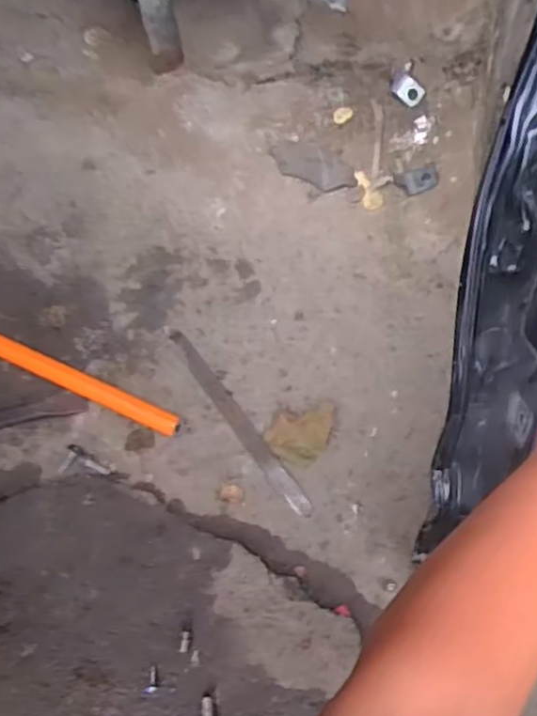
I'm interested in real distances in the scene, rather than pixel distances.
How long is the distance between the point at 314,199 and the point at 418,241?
5.28 inches

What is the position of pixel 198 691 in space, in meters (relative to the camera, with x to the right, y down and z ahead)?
(-0.065, 0.312, 0.615)

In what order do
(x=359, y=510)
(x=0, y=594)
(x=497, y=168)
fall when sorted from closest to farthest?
(x=497, y=168), (x=0, y=594), (x=359, y=510)

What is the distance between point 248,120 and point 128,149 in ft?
0.492

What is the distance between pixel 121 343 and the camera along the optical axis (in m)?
0.763

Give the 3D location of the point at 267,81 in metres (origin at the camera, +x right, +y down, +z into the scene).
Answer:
(0.002, -0.338, 0.897)

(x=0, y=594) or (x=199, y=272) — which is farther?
(x=199, y=272)

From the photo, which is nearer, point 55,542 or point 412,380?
point 55,542

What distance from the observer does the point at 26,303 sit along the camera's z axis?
0.747 metres

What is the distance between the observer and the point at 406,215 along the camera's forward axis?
843mm

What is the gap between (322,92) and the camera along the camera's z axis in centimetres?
88.5

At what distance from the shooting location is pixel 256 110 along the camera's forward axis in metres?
0.881

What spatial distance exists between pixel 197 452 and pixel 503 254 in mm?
372

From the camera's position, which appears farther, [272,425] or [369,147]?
[369,147]

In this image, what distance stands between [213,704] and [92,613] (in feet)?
0.477

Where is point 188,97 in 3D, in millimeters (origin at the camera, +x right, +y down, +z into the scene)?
(-94, -312, 885)

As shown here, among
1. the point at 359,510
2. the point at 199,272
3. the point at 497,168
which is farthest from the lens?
the point at 199,272

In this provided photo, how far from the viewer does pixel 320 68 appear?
89.7 centimetres

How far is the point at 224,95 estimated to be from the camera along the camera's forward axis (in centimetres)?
88.8

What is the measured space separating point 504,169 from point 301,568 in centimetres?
42.0

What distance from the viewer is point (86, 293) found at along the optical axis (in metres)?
0.776

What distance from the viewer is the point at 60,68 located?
0.901m

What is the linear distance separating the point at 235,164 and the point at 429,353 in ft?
1.070
